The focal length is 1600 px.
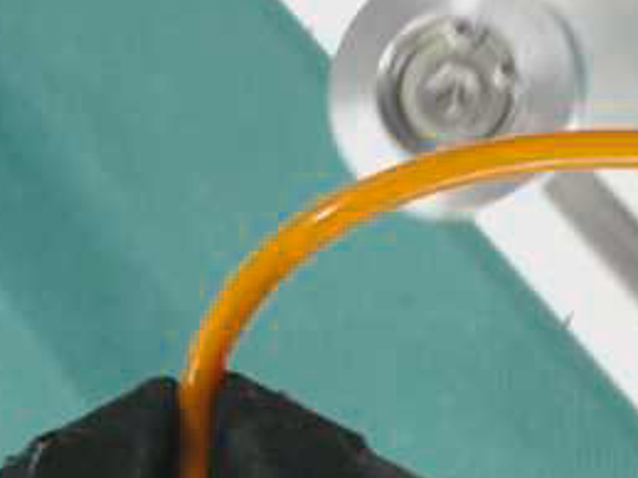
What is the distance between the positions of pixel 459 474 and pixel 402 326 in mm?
28

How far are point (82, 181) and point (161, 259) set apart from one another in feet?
0.074

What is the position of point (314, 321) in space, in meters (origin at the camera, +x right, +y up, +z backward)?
(-0.001, -0.015, -0.293)

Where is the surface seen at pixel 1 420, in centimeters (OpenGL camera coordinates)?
(-6.3, -3.6, -31.5)

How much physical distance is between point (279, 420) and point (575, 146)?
4.9 centimetres

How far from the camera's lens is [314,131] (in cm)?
29.3

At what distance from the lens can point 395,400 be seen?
289 millimetres

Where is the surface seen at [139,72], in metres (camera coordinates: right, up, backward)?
(-0.034, 0.031, -0.303)

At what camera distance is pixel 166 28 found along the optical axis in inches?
11.86

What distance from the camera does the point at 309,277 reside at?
0.963 feet

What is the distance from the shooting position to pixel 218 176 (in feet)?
0.979

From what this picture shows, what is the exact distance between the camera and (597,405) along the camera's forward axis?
0.914 ft

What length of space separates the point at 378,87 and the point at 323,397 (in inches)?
3.84

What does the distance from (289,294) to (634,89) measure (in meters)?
0.077

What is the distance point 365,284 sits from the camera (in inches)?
11.42

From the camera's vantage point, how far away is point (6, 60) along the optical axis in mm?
312

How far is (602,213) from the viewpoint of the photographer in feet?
0.823
